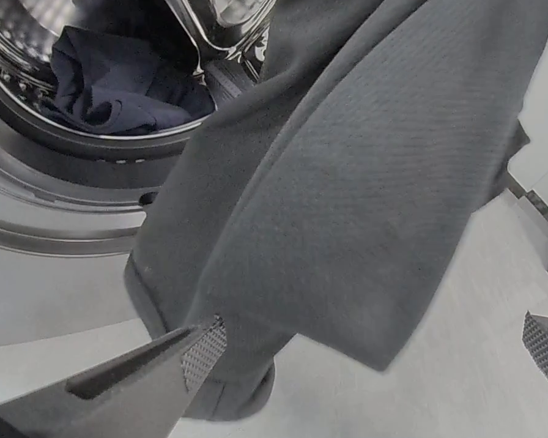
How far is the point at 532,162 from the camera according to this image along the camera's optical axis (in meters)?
1.811

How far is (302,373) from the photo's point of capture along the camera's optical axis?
23.27 inches

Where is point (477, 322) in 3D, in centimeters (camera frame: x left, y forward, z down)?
(-62.5, 87.1, 36.2)

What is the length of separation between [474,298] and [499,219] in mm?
826

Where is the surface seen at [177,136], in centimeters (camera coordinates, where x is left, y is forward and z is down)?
(10.8, 34.8, -8.7)

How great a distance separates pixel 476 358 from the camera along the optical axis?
30.39 inches

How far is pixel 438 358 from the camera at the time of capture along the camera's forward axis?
724 mm

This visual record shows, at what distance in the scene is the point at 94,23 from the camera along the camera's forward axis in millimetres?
386

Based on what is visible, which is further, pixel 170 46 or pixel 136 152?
pixel 170 46

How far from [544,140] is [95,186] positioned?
8.407ft

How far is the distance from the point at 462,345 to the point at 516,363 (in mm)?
274

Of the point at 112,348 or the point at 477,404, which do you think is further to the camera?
the point at 477,404

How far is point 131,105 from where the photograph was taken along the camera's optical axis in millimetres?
316

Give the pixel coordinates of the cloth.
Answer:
[368,120]

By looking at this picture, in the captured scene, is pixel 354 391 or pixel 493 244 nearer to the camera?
pixel 354 391

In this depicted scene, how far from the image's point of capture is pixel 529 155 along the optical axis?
1.792m

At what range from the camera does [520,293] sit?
1094 millimetres

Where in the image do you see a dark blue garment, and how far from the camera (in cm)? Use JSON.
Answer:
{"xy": [119, 84], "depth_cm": 37.4}

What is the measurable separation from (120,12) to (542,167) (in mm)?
2596
